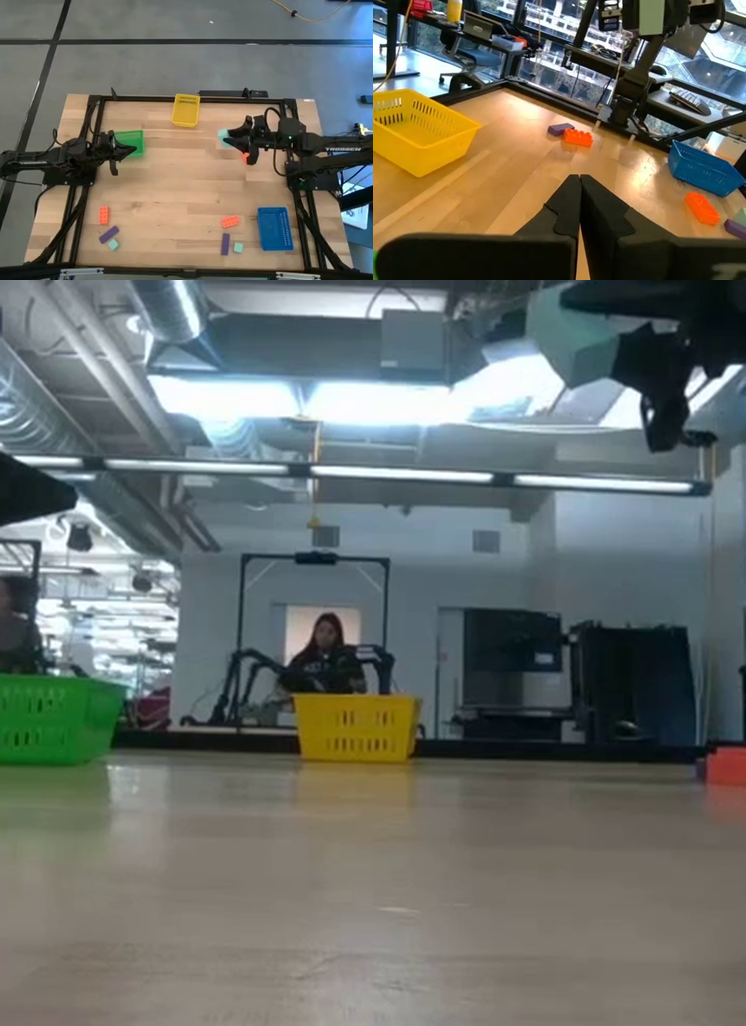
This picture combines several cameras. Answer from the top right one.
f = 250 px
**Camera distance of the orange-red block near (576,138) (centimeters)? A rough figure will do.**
59

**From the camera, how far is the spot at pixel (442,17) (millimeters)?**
2168

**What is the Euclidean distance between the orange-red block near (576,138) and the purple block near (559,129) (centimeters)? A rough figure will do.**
5

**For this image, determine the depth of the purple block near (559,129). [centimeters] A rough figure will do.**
61

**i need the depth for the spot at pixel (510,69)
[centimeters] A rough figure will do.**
241

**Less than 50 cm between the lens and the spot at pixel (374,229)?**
Yes

